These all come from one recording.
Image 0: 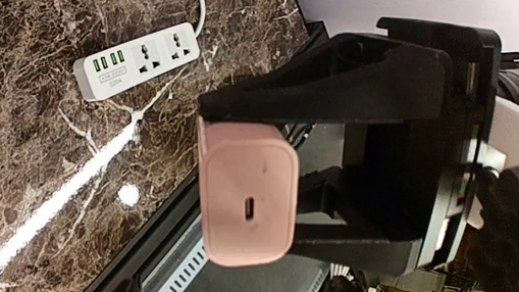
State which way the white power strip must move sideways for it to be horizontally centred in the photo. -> Right
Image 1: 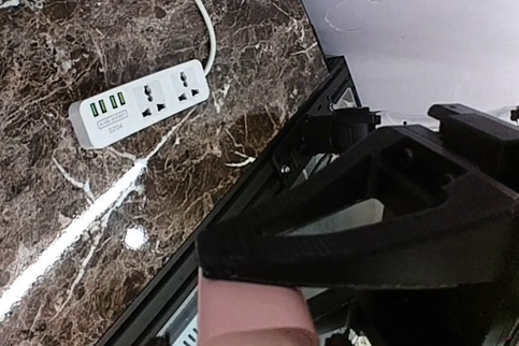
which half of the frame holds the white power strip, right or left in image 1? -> Left
